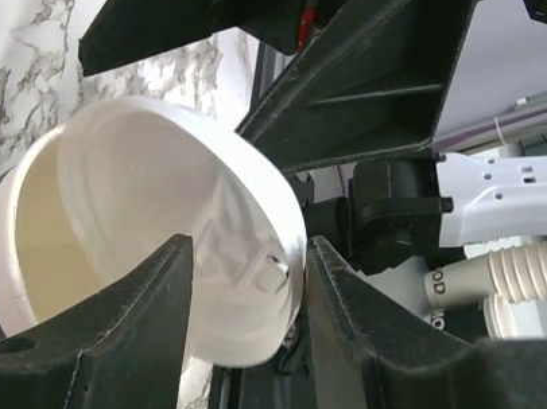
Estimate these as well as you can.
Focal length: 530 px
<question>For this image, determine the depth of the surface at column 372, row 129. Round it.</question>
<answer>18 cm, roughly.</answer>
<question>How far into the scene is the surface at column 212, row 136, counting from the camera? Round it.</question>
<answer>It's 14 cm away.</answer>
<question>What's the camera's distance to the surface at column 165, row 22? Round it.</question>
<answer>The depth is 22 cm.</answer>
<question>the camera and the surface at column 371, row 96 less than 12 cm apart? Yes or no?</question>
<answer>No.</answer>
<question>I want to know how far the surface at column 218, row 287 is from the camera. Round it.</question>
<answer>Maybe 16 cm.</answer>
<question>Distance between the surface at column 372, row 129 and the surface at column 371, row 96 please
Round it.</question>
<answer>Around 2 cm, point to point.</answer>
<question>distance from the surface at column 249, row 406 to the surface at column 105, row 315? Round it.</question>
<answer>Straight line: 33 cm.</answer>
